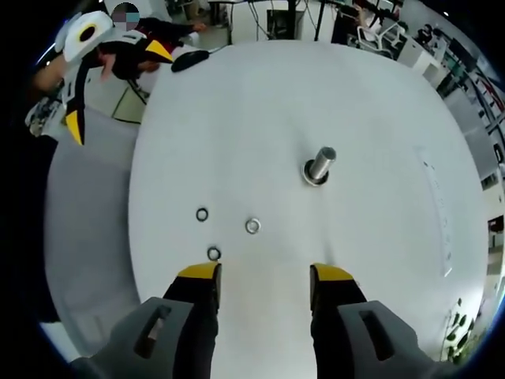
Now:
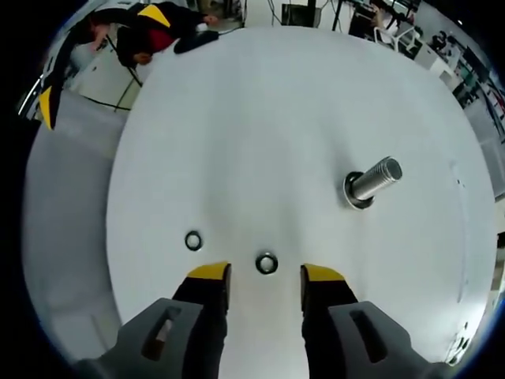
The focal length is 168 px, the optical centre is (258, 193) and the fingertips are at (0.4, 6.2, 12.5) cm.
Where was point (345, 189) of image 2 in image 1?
[304, 171]
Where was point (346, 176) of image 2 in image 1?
[304, 162]
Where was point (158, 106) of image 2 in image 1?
[164, 121]
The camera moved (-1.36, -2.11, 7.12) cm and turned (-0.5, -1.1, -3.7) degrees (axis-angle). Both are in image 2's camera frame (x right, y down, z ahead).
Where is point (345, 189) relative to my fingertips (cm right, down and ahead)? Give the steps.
Same point in image 1: (304, 171)
Lens distortion: too large to triangulate
Depth by eye: about 13.2 cm
Right of the camera: about 7.5 cm
Down from the camera: about -0.3 cm
From the fingertips = (right, down, depth) - fingertips = (7.5, -0.3, 13.2) - (0.4, 6.2, 12.5) = (7.1, -6.5, 0.7) cm
Between the fingers? no
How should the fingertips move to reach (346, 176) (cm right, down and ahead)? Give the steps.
Same point in image 1: (304, 162)
Lens distortion: too large to triangulate
Depth by eye: about 13.5 cm
Right of the camera: about 7.9 cm
Down from the camera: about -1.5 cm
From the fingertips = (right, down, depth) - fingertips = (7.9, -1.5, 13.5) - (0.4, 6.2, 12.5) = (7.5, -7.7, 1.0) cm
Between the fingers? no
